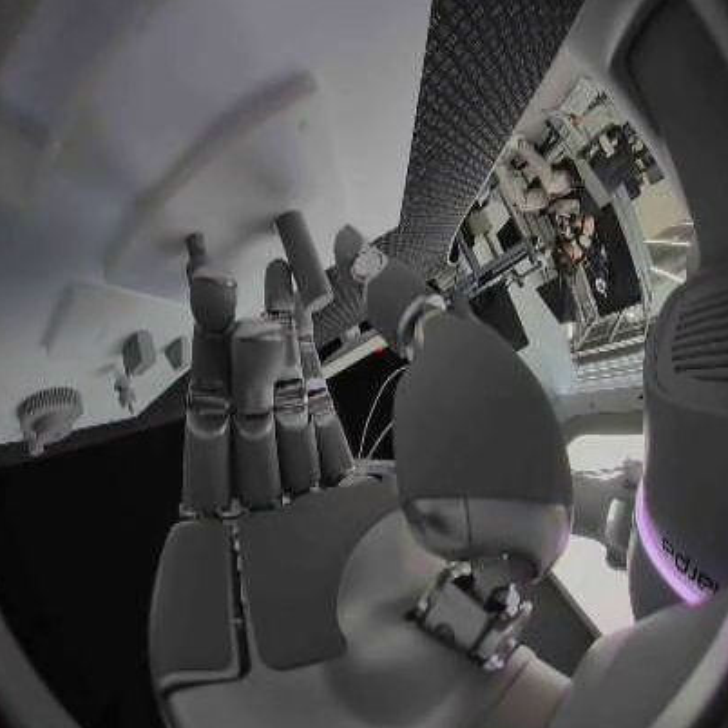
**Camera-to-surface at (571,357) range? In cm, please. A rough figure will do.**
About 304 cm.

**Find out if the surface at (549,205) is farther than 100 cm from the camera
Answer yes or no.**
Yes.

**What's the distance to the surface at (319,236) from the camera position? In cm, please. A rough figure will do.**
About 16 cm.

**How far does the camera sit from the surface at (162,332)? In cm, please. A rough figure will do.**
About 14 cm.

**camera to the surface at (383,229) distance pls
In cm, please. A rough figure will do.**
About 21 cm.

